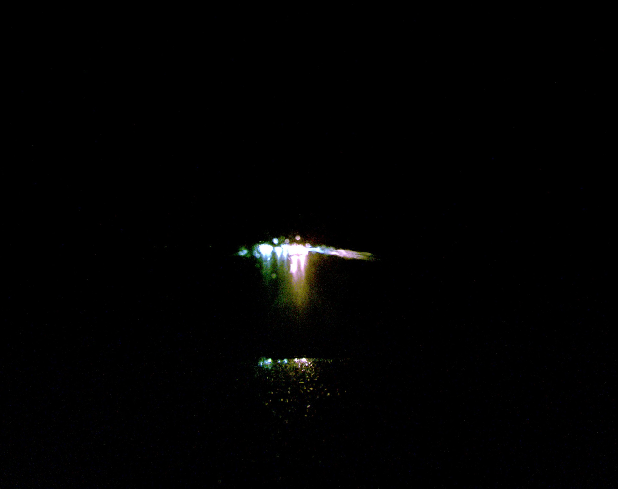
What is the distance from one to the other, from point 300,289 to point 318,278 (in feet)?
9.09

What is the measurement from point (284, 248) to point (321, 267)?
4017 centimetres

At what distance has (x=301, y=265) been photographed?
1712cm

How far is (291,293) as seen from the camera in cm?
767

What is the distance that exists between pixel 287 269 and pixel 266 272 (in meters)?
2.04

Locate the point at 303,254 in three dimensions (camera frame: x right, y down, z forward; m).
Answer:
(-1.08, 1.18, 34.20)

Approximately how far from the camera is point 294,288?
28.4 ft

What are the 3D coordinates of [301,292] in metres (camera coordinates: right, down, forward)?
(-0.30, 1.63, 7.71)

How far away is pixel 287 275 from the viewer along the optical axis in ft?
40.5

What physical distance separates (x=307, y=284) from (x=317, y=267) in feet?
23.2

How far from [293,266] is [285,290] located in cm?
848

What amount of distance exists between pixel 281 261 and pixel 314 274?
1054 cm

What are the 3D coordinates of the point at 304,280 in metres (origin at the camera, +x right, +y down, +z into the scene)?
(-0.28, 1.58, 10.17)

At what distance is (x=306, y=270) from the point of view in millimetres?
13659

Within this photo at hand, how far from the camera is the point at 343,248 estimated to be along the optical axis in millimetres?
40131

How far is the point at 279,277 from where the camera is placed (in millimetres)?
11410

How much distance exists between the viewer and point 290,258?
87.1 ft

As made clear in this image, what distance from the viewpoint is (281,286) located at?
914cm
